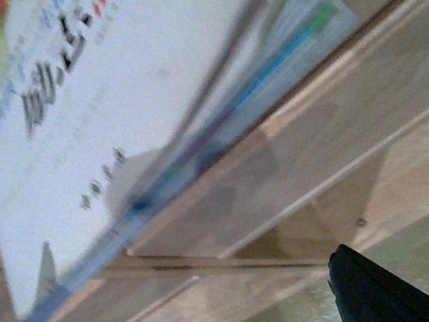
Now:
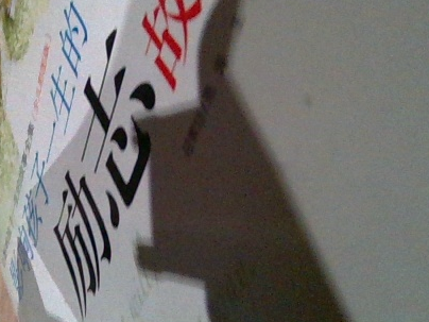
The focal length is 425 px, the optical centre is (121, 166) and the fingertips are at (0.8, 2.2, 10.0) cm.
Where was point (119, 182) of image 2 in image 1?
[66, 61]
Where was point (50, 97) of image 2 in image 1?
[39, 20]
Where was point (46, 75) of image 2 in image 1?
[40, 9]
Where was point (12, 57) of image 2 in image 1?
out of view
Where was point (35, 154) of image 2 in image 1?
[21, 54]
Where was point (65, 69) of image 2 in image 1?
[52, 6]
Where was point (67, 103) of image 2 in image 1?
[49, 24]
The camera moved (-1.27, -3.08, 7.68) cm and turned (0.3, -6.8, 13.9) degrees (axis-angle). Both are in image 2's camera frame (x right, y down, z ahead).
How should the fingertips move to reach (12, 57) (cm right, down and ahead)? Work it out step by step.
Same point in image 1: out of view, so can't triangulate
Depth ≈ 12.1 cm
Right of the camera = (x − centre x) × depth ÷ focal length = (12 − 121) × 12.1 ÷ 425 = -3.1 cm
Down from the camera = (y − centre y) × depth ÷ focal length = (57 − 166) × 12.1 ÷ 425 = -3.1 cm
Offset = (right, down, depth) − fingertips = (-3.1, -3.1, 12.1) − (0.8, 2.2, 10.0) = (-3.9, -5.3, 2.1) cm
Is that point where the fingertips would close? no
